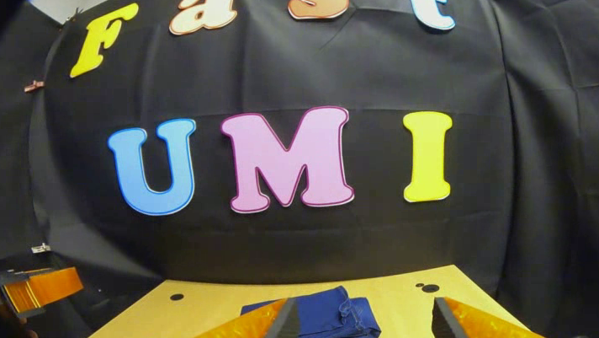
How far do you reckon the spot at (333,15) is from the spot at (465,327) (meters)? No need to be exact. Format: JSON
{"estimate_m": 0.81}

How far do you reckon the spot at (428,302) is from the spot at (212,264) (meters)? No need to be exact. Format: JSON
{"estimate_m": 0.61}

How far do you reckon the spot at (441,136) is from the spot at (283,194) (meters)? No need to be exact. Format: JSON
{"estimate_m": 0.47}

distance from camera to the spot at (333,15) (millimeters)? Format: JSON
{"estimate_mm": 654}

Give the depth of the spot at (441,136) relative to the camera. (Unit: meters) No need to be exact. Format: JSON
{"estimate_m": 0.67}

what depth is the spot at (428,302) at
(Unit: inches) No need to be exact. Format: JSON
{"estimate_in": 21}

